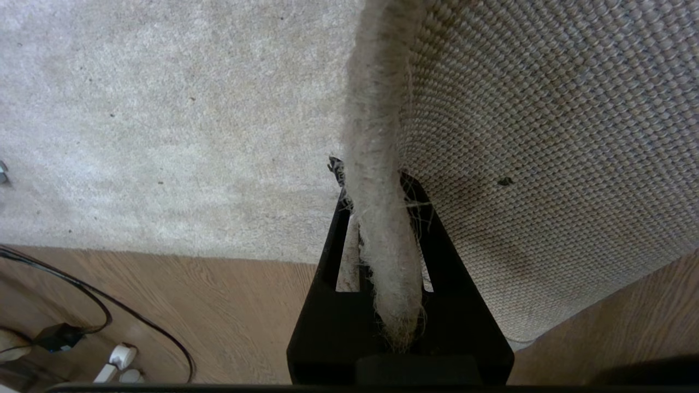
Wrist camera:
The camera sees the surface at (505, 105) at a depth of 11.7 cm.
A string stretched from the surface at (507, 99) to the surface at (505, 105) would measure 0.2 cm.
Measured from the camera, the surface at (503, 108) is 11.7 cm away.
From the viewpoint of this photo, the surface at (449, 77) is 11.2 cm away.
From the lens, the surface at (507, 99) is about 11.6 cm away.
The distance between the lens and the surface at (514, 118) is 11.9 cm.
